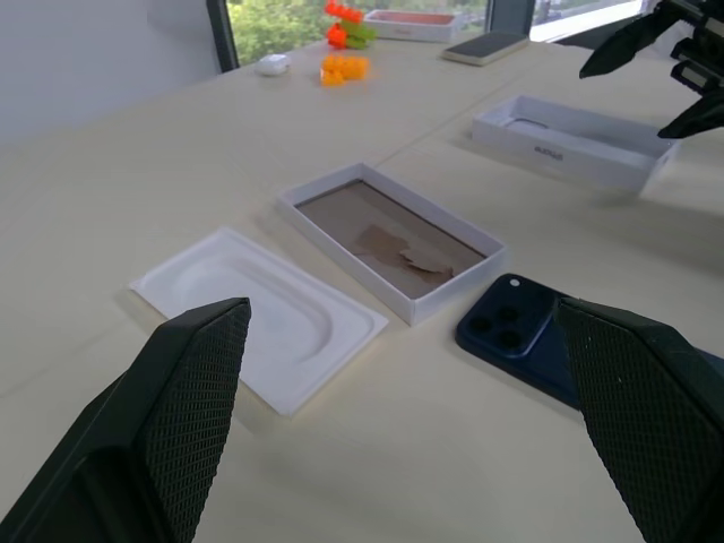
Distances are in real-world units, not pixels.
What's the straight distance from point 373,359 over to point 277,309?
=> 0.072 m.
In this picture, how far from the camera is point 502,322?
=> 0.266 m.
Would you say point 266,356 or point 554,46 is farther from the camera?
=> Point 554,46.
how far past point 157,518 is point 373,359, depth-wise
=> 0.191 m.
